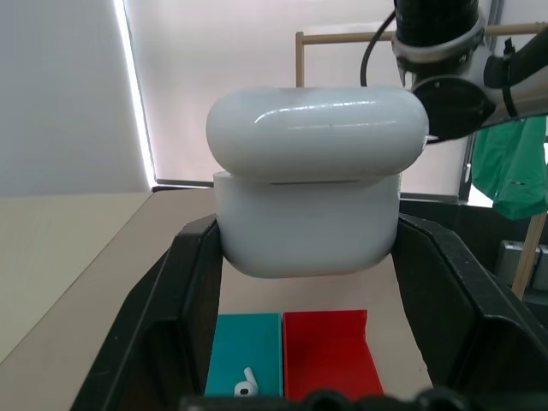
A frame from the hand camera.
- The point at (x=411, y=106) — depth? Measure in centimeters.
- The depth is 7.2 cm.
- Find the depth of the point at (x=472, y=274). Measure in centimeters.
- Roughly 6.4 cm.
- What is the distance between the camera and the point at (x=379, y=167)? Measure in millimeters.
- Depth: 75 mm.
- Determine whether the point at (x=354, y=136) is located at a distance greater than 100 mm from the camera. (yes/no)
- No
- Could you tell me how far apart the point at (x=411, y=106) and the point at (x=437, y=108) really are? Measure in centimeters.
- Best guess: 24.9 cm.
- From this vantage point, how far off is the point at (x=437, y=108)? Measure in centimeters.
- Around 28.6 cm.
